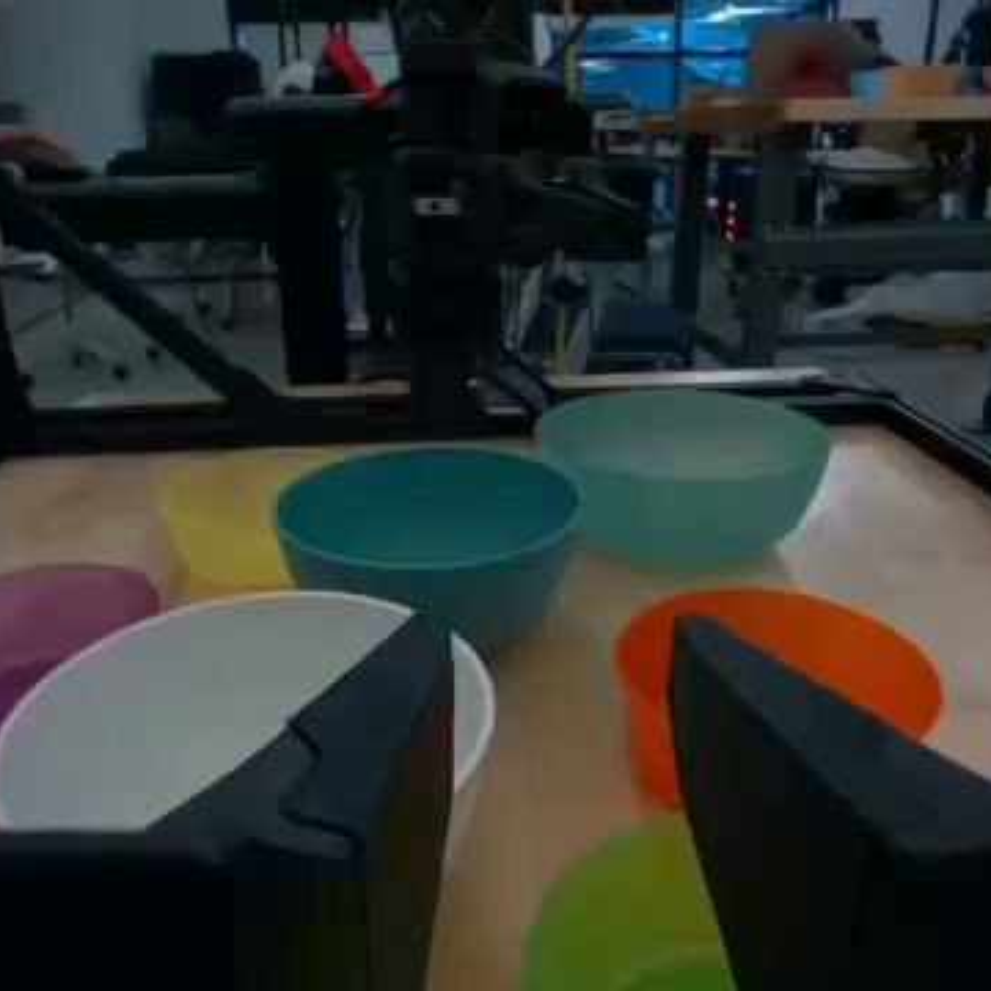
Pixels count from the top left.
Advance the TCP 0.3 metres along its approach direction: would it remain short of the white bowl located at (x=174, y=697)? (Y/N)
N.
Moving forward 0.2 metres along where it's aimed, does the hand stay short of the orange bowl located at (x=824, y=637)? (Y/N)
Y.
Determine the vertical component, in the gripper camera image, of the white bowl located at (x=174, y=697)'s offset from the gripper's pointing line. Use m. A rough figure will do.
0.13 down
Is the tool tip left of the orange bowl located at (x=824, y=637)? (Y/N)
Y.
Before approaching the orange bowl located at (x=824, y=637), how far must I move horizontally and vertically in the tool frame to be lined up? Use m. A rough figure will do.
0.14 right; 0.13 down
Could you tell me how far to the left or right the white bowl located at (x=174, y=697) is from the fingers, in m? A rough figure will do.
0.12 left
